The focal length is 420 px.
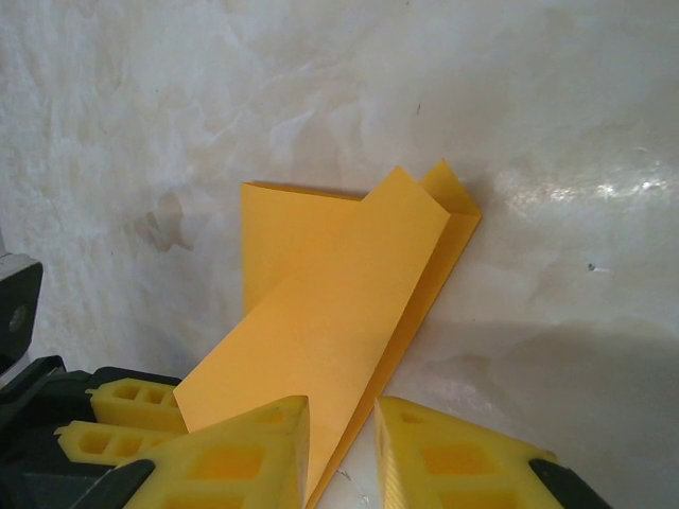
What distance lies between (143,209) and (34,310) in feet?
0.224

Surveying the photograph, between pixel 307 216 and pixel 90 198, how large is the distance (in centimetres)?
21.3

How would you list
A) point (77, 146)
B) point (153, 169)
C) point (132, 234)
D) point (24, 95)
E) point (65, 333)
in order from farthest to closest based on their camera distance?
1. point (65, 333)
2. point (24, 95)
3. point (77, 146)
4. point (132, 234)
5. point (153, 169)

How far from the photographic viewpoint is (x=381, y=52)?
0.323 feet

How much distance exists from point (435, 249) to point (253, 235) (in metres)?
0.071

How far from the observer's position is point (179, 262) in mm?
193

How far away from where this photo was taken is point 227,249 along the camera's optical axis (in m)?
0.162

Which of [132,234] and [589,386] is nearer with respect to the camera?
[589,386]

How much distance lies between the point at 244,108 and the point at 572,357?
0.119 m

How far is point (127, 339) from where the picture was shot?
0.880ft

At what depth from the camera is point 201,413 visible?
158 mm

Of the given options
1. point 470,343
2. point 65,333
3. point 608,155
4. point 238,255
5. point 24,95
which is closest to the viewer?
point 608,155

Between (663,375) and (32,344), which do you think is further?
(32,344)

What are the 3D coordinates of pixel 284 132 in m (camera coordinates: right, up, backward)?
(-0.017, 0.039, -0.127)

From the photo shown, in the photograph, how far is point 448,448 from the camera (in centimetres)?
7.1

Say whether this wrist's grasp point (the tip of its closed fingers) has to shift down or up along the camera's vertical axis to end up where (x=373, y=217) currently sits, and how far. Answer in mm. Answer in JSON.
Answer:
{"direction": "up", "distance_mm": 44}

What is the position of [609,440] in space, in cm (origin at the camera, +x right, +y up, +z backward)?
(5.2, -3.5, -7.9)

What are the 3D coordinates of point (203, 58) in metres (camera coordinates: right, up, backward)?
(-0.050, 0.073, -0.151)

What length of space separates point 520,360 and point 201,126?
0.137 metres

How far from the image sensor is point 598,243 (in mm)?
75

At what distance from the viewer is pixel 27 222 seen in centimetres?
42.6

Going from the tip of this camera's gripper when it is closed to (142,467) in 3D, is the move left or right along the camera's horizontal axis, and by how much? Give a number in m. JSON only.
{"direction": "left", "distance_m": 0.030}

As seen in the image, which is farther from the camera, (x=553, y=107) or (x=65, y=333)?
(x=65, y=333)

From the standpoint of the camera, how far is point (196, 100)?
158mm

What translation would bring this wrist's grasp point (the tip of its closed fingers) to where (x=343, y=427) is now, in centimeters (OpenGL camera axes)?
(0.0, -1.2, -2.4)

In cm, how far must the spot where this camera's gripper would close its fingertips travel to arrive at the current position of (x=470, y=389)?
3.1

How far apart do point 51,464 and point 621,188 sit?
176 millimetres
